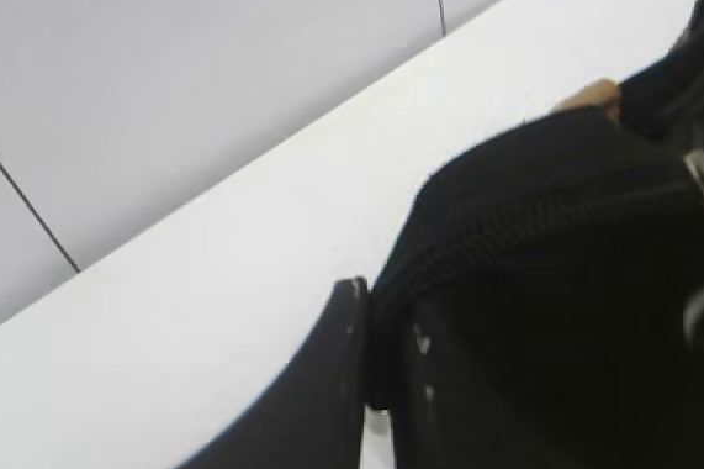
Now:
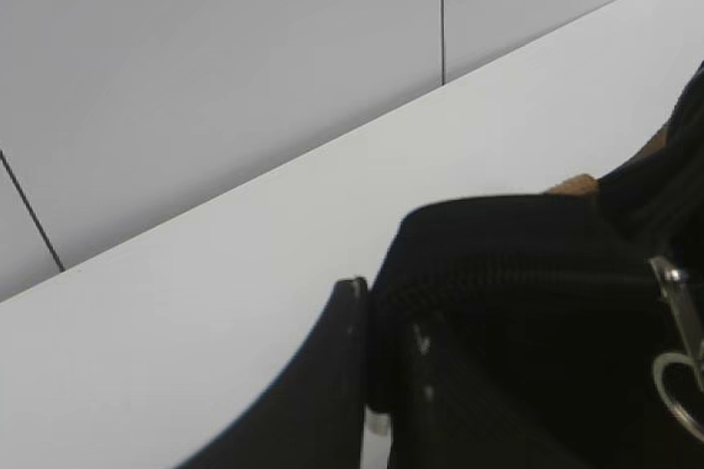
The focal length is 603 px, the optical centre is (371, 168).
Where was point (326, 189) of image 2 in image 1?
[333, 158]
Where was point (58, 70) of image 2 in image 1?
[40, 68]
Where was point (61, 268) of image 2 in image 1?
[75, 269]
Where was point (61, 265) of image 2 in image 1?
[75, 267]
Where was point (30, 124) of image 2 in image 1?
[20, 126]
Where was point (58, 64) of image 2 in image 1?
[39, 61]
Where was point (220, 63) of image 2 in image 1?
[207, 41]
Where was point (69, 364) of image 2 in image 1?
[92, 364]
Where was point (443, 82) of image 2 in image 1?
[443, 33]
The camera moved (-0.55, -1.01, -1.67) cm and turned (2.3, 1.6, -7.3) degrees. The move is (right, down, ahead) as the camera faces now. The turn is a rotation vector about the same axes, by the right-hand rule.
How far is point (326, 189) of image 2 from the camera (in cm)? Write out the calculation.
Same point in image 1: (333, 158)
Lens distortion: small
With the camera's turn undone = (333, 158) rotated by (-2.3, -1.6, 7.3) degrees = (316, 176)
Parallax in y = 176 - 189 = -13 px
Pixels from centre = 176 - 168 = 8 px
Depth = (focal length * move down - pixels from centre * move ahead) / parallax = (603 * (-1.01) - 8 * (-1.67)) / (-13) = (-609.03 - (-13.36)) / (-13) = -595.67 / (-13) = 45.8 cm
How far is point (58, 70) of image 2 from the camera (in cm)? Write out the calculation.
Same point in image 1: (40, 68)
Lens distortion: small
With the camera's turn undone = (40, 68) rotated by (-2.3, -1.6, 7.3) degrees = (34, 49)
Parallax in x = 34 - 58 = -24 px
Pixels from centre = 34 - 371 = -337 px
Depth = (focal length * move right - pixels from centre * move ahead) / parallax = (603 * (-0.55) - (-337) * (-1.67)) / (-24) = (-331.65 - 562.79) / (-24) = -894.44 / (-24) = 37.3 cm
